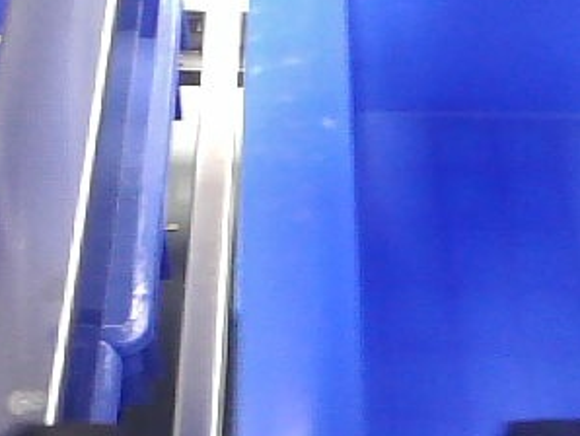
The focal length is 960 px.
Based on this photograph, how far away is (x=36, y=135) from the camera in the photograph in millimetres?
318

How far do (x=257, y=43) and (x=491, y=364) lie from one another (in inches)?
6.49

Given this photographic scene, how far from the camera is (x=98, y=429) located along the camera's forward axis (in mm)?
105

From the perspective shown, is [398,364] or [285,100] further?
[398,364]

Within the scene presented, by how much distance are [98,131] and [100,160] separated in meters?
0.011

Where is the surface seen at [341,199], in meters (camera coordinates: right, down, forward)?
(0.008, -0.003, 0.158)

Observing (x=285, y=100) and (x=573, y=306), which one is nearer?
(x=285, y=100)

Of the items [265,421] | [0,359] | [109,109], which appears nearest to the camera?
[265,421]

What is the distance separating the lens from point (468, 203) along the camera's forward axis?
1.084 ft

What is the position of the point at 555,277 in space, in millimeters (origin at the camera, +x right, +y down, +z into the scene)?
(87, 19, 315)

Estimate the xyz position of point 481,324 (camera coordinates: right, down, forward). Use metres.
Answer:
(0.061, 0.034, 0.308)

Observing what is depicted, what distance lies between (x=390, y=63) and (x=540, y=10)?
52 millimetres

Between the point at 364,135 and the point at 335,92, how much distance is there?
0.179 meters

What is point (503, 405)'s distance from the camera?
293 millimetres

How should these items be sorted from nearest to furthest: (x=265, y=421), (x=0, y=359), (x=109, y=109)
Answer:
1. (x=265, y=421)
2. (x=0, y=359)
3. (x=109, y=109)

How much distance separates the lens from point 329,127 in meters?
0.164

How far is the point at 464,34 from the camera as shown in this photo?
0.310 m

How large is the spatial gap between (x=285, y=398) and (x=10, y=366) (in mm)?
156

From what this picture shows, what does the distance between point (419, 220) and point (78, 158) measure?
11.5cm

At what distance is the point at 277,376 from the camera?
143 mm

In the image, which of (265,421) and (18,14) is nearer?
(265,421)

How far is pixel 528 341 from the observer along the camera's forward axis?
11.96 inches

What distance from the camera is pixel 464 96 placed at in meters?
0.339
